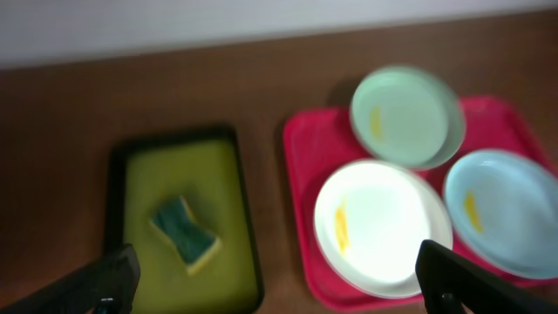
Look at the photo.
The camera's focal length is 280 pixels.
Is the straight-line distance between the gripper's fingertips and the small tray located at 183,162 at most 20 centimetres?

No.

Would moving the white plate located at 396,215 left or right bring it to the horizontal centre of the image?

Left.

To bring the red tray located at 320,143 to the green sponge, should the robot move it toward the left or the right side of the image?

Left.

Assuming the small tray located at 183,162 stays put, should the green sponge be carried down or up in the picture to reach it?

Up.

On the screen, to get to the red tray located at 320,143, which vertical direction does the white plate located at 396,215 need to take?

Up.

